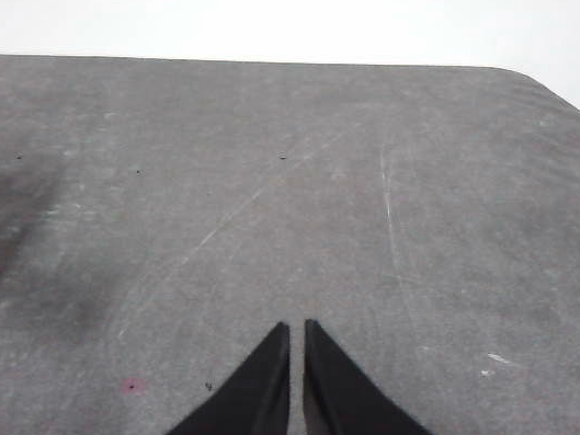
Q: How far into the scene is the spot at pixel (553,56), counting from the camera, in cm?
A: 71.6 centimeters
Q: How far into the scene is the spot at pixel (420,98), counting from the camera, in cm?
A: 61.2 centimeters
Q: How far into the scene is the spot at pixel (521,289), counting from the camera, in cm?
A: 32.1 centimeters
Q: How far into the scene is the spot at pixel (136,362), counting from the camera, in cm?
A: 25.6 centimeters
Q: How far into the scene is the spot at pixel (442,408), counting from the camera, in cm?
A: 24.4 centimeters
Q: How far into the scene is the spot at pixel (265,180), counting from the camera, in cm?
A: 41.9 centimeters
